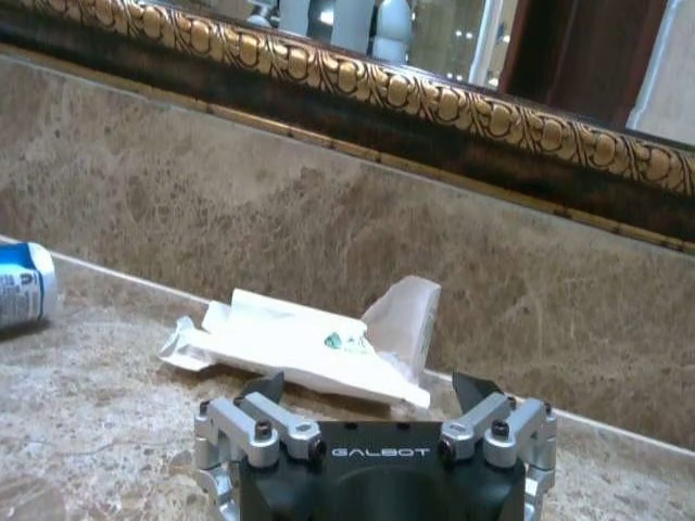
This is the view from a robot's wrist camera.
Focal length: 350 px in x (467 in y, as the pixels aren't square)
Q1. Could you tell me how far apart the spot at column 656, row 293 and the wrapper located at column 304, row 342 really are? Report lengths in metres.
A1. Just about 0.28 m.

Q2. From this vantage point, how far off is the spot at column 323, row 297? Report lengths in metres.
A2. 0.31 m.

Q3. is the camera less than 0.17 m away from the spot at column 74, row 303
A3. No

